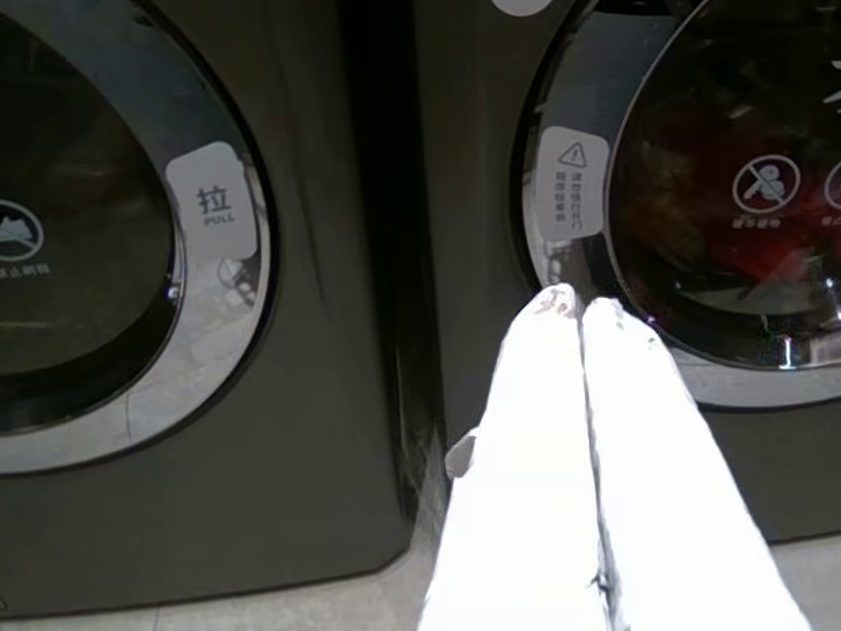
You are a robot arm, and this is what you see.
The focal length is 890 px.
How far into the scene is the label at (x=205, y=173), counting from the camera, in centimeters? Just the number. 64.8
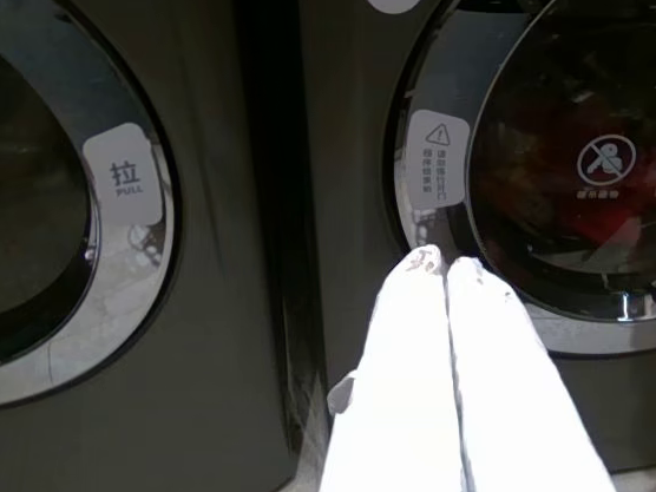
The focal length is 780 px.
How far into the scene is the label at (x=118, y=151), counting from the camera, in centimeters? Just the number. 64.7
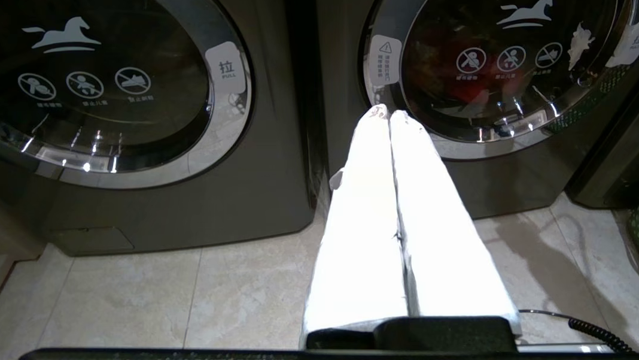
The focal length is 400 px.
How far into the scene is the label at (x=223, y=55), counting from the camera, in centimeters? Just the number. 64.5
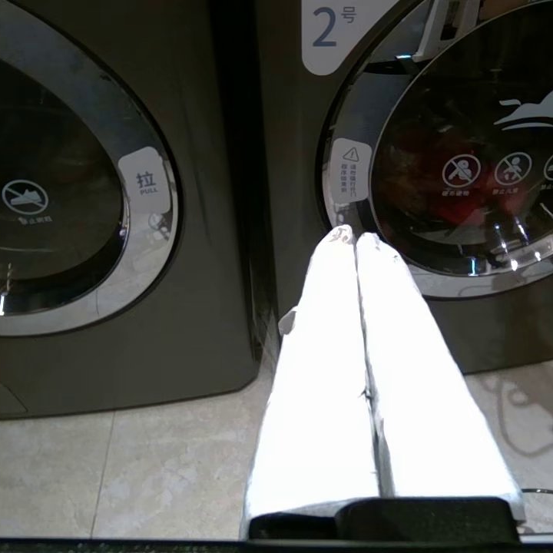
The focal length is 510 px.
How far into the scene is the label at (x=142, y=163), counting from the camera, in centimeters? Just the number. 64.2
